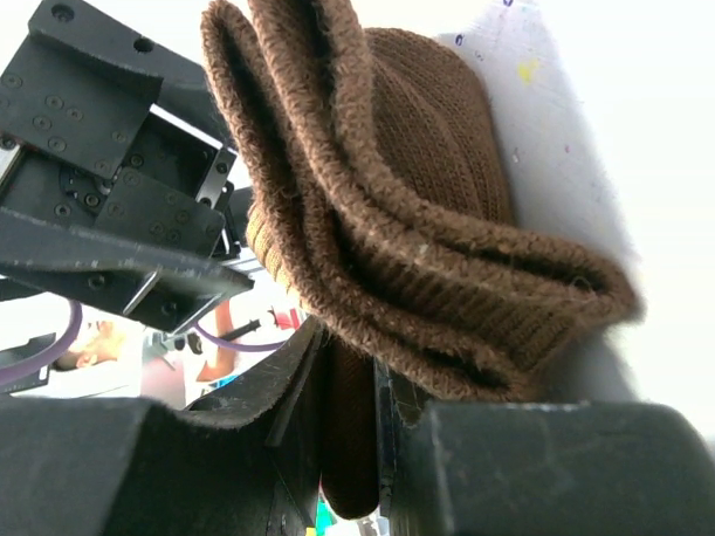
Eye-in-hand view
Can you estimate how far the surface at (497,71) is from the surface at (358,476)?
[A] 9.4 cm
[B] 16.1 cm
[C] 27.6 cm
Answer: [A] 9.4 cm
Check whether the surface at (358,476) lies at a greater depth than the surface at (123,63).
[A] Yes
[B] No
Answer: [B] No
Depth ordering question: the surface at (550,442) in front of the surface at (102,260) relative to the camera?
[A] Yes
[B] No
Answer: [A] Yes
